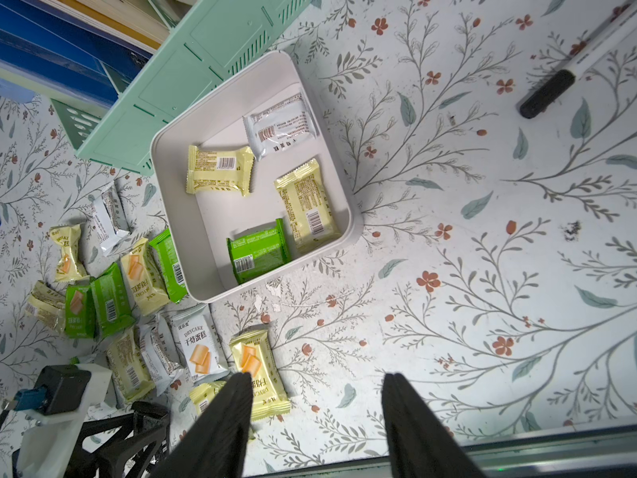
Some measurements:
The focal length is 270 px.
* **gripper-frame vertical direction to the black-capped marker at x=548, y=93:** up
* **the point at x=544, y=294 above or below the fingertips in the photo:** above
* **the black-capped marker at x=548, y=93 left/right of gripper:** right
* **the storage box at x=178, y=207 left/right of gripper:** left
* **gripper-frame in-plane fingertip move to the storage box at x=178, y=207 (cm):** 16.4 to the left / 2.4 down
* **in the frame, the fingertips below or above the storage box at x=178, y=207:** below
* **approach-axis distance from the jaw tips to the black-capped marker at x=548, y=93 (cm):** 18.7
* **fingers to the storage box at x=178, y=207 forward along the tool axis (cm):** 22.4
